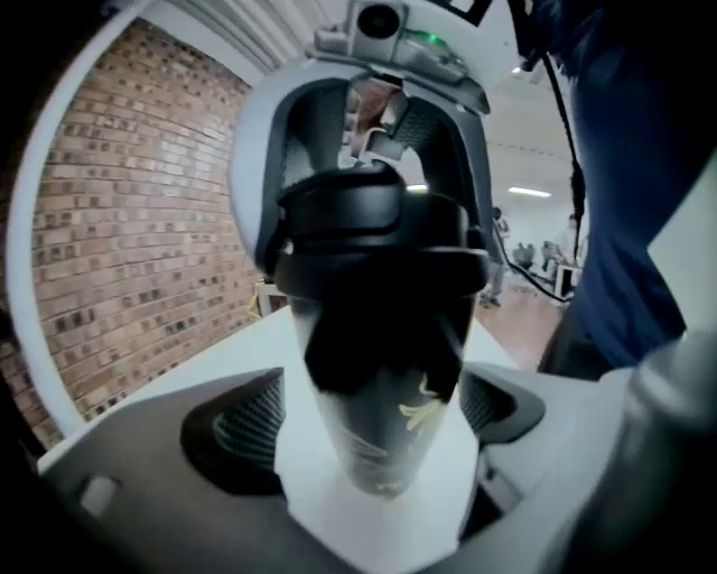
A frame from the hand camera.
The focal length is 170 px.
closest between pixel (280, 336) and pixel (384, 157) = Pixel (384, 157)
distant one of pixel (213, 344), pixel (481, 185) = Pixel (213, 344)
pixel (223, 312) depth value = 0.835 m
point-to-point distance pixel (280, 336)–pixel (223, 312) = 0.804 m
